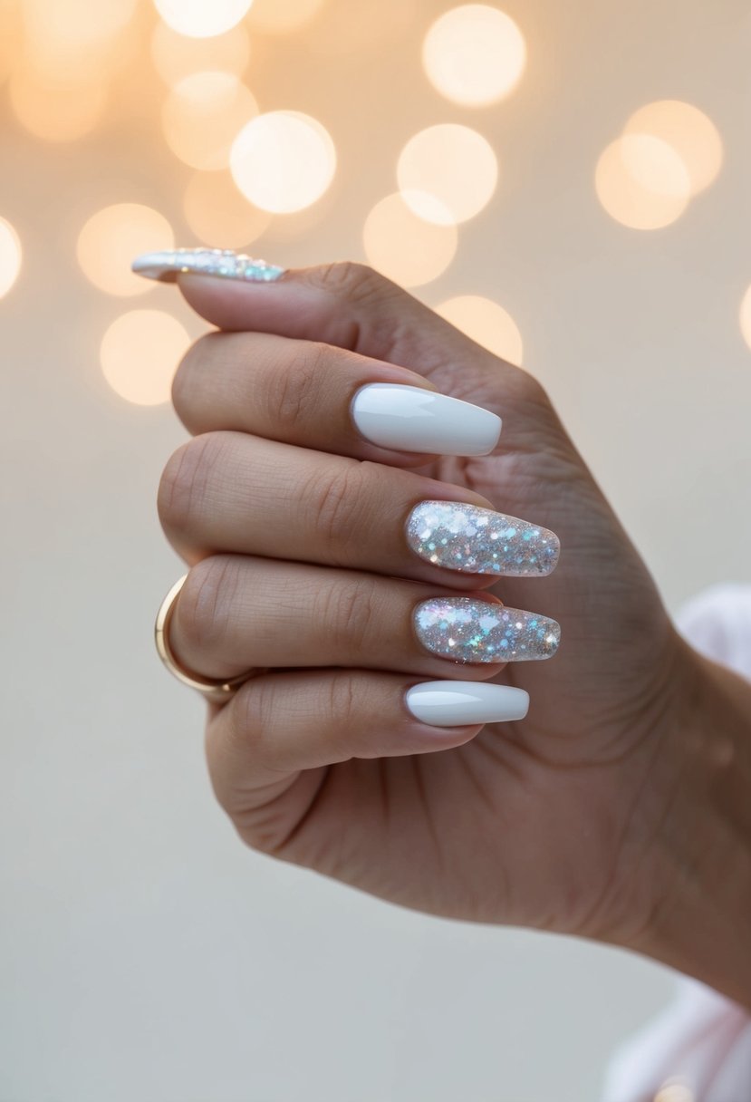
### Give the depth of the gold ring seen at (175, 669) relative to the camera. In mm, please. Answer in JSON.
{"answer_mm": 225}

